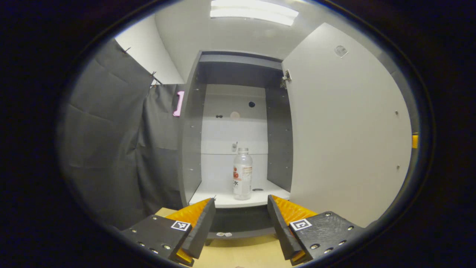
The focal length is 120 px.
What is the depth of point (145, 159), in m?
0.79
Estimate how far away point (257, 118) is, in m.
0.68
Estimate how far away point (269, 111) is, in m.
0.63
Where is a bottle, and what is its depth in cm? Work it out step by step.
Location: (243, 161)
Edges: (233, 173), (252, 174)
Span in pixels = √((252 - 233)² + (174 - 173)²) = 19 px
True span ≈ 6.1 cm
Distance from the camera = focal length × true span / span in pixels = 120 × 6.1 / 19 = 38.5 cm
